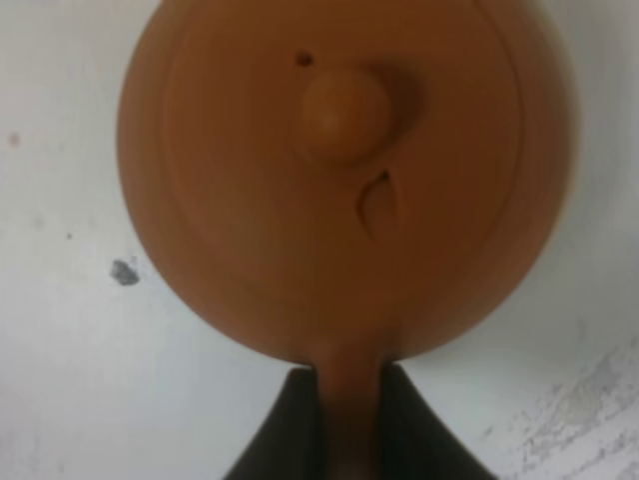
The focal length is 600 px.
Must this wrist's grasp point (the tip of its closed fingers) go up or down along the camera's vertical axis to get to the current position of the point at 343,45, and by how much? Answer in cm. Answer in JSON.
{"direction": "up", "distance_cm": 7.7}

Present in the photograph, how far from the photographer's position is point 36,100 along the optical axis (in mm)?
174

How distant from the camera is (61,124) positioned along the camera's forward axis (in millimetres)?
174

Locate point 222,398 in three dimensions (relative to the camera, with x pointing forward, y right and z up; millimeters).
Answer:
(178, -28, -46)

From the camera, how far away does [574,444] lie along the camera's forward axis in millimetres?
168

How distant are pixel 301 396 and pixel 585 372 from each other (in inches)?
3.91

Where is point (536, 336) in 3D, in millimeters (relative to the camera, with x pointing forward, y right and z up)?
(166, 60, -25)

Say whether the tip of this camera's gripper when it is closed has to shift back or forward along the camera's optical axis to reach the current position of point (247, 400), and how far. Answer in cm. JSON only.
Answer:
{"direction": "forward", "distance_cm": 5.8}

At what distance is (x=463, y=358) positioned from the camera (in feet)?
0.554

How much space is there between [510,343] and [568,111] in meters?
0.063

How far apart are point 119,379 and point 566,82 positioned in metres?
0.150

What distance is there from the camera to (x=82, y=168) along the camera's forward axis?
6.88 inches

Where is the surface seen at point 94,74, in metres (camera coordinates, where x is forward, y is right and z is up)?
(0.171, -0.063, 0.048)

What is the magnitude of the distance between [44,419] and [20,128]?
0.087 metres

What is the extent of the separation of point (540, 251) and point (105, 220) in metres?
0.122

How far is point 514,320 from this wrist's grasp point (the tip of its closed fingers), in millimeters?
68

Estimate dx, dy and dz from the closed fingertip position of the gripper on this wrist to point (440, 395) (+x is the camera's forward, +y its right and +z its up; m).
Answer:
(0.051, 0.030, -0.012)

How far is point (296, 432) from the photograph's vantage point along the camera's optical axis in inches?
3.58

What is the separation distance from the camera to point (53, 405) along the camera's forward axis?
7.26 inches

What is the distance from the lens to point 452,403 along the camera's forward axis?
17.1 cm

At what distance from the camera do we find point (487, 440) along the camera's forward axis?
171mm

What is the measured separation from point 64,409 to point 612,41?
18.6cm
